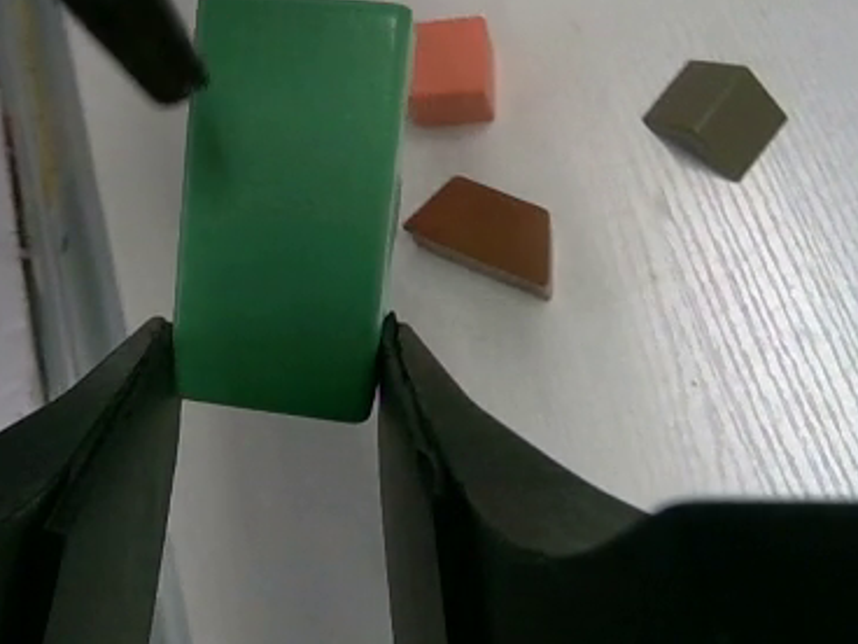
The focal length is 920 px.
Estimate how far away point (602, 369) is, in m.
0.31
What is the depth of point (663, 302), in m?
0.31
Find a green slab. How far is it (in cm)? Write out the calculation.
Pixel: (297, 124)
Opposite edges: (184, 197), (395, 215)
Size in pixels = √((395 - 184)² + (215 - 197)²) = 212 px
True size ≈ 3.0 cm
Distance = focal length × true size / size in pixels = 920 × 3.0 / 212 = 13.0 cm
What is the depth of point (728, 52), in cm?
32.5
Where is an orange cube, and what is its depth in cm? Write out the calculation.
Pixel: (451, 94)
Opposite edges: (451, 19), (451, 124)
Size in pixels = 124 - 19 = 105 px
True size ≈ 3.8 cm
Distance = focal length × true size / size in pixels = 920 × 3.8 / 105 = 33.3 cm
